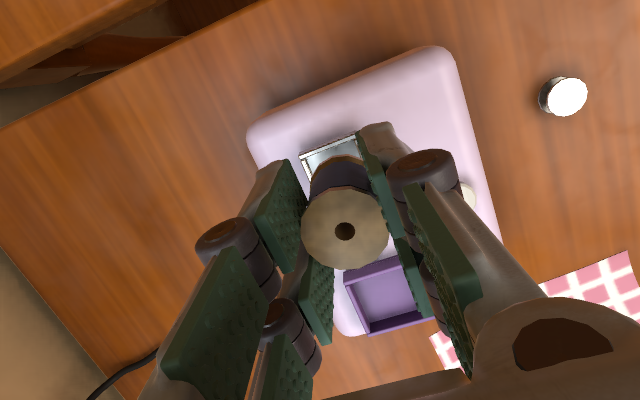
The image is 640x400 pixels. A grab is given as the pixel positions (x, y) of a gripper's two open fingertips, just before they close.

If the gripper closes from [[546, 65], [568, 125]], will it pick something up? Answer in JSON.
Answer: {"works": true}

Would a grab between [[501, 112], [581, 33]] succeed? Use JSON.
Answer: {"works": false, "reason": "slips"}

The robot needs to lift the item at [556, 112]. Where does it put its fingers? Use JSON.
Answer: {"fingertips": [[544, 130], [575, 57]]}

